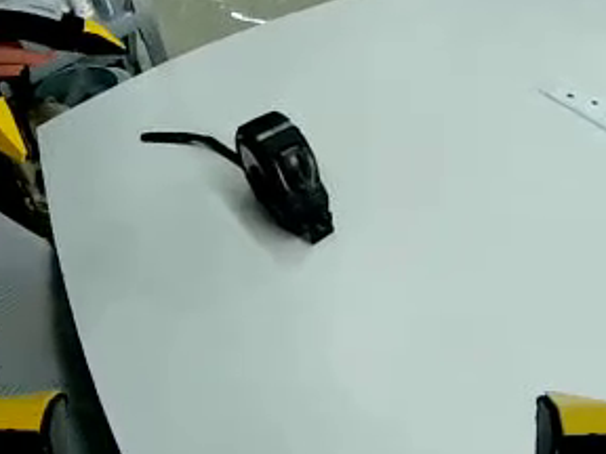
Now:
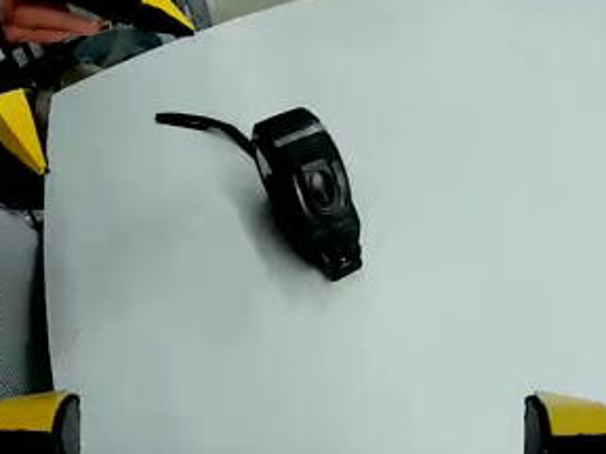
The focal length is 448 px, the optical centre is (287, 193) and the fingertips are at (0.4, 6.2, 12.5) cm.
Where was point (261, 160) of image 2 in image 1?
[246, 155]
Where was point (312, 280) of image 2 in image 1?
[295, 246]
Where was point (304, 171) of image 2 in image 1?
[283, 155]
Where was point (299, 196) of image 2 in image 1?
[281, 176]
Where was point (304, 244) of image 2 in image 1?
[286, 217]
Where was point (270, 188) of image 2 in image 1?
[254, 179]
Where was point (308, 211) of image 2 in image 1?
[288, 187]
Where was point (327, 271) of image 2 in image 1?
[307, 237]
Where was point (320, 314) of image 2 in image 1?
[306, 277]
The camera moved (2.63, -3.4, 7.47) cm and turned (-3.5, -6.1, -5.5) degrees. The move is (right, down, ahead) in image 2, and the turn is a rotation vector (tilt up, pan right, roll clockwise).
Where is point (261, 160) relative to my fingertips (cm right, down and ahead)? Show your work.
Same point in image 1: (246, 155)
Lens distortion: small
With the camera's turn undone = (246, 155) rotated by (3.5, 6.1, 5.5) degrees = (299, 126)
Shift in x = 299 - 261 = 38 px
Pixels from centre = 299 - 287 = 12 px
Depth = (focal length × move right - pixels from centre × move ahead) / shift = (448 × 2.63 - 12 × 7.47) / 38 = (1178.24 - 89.64) / 38 = 1088.6 / 38 = 28.6 cm
Right of the camera = (x - centre x) × depth / focal length = (261 - 287) × 28.6 / 448 = -1.7 cm
Down from the camera = (y - centre y) × depth / focal length = (160 - 193) × 28.6 / 448 = -2.1 cm
From the fingertips = (right, down, depth) - fingertips = (-1.7, -2.1, 28.6) - (0.4, 6.2, 12.5) = (-2.1, -8.3, 16.1) cm
Would the fingertips close on that exact spot? no
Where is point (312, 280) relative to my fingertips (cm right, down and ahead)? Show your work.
Same point in image 1: (295, 246)
Lens distortion: small
With the camera's turn undone = (295, 246) rotated by (3.5, 6.1, 5.5) degrees = (339, 222)
Shift in y = 222 - 280 = -58 px
Pixels from centre = 222 - 193 = 29 px
Depth = (focal length × move down - pixels from centre × move ahead) / shift = (448 × (-3.4) - 29 × 7.47) / (-58) = (-1523.2 - 216.63) / (-58) = -1739.83 / (-58) = 30.0 cm
Right of the camera = (x - centre x) × depth / focal length = (312 - 287) × 30.0 / 448 = 1.7 cm
Down from the camera = (y - centre y) × depth / focal length = (280 - 193) × 30.0 / 448 = 5.8 cm
From the fingertips = (right, down, depth) - fingertips = (1.7, 5.8, 30.0) - (0.4, 6.2, 12.5) = (1.3, -0.4, 17.5) cm
Would the fingertips close on that exact spot? no
